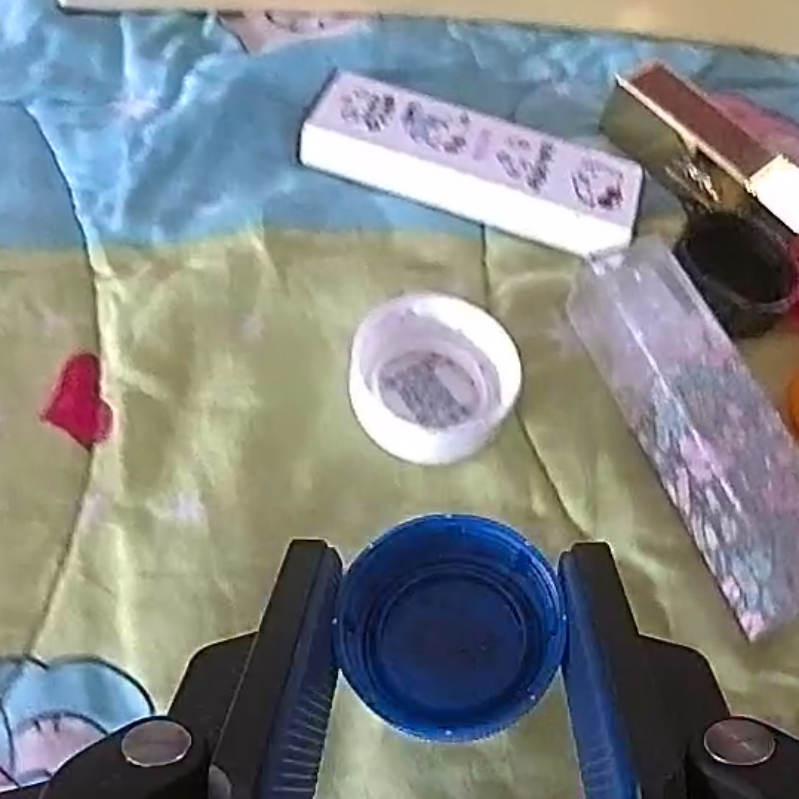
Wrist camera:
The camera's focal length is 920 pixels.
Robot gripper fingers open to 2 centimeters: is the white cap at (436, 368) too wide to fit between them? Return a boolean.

true

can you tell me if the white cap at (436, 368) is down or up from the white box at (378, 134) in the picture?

down

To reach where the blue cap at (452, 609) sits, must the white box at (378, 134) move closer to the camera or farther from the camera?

closer

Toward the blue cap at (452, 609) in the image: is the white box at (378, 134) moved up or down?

down

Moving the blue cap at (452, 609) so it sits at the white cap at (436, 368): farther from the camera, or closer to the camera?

farther

